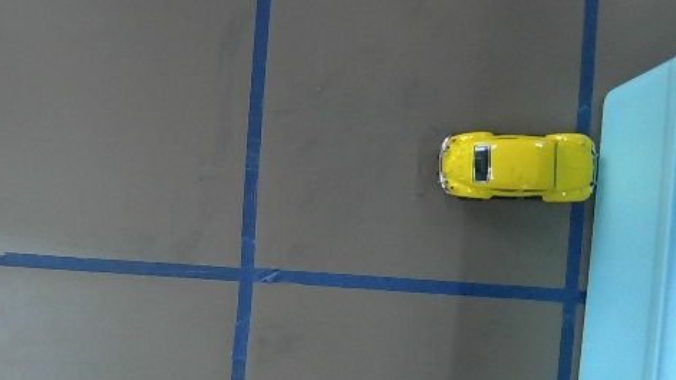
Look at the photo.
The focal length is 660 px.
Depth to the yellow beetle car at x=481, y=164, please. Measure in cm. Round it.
46 cm

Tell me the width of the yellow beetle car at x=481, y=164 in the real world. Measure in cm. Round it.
4 cm

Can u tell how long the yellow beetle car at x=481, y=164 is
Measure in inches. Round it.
4 in

